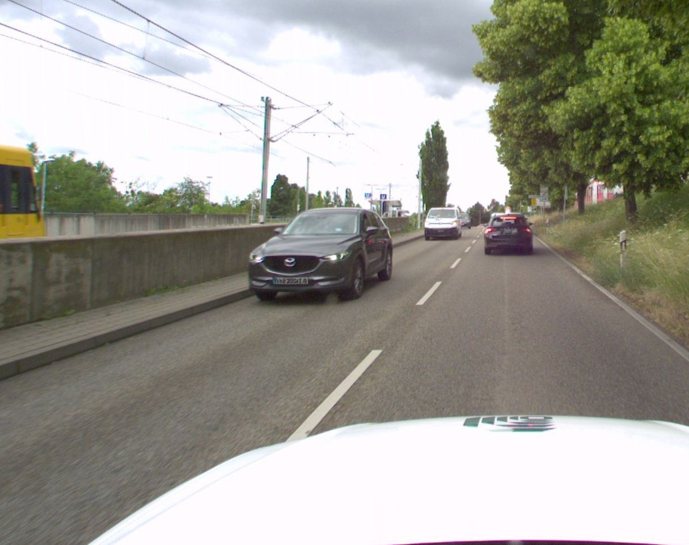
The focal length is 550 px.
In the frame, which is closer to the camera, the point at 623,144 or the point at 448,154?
the point at 623,144

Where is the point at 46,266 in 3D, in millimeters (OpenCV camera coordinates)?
(-3654, -141, 8522)

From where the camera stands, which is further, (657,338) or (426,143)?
(426,143)

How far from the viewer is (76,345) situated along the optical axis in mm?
7415

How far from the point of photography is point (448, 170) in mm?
62337

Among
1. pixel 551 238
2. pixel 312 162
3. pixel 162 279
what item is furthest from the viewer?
pixel 312 162

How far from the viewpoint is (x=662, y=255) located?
29.2 ft

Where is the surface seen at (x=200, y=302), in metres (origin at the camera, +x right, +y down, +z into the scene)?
(-2.14, 0.43, 9.96)

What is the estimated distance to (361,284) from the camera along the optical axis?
35.6ft

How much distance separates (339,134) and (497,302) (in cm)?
2163

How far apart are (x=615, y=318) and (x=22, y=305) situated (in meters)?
7.61

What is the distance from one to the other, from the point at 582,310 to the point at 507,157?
2738cm

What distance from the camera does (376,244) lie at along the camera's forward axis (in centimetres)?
1175

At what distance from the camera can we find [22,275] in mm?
8199

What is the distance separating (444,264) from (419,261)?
1594 millimetres

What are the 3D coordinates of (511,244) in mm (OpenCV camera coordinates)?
(5611, -842, 17685)

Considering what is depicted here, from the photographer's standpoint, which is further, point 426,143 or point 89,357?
point 426,143

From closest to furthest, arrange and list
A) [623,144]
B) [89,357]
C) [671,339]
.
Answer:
[671,339]
[89,357]
[623,144]

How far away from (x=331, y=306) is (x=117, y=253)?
10.8ft

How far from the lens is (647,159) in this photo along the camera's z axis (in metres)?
12.9

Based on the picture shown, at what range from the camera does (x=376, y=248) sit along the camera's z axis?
1187 centimetres

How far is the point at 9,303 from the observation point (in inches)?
319

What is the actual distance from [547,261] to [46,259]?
1211 cm
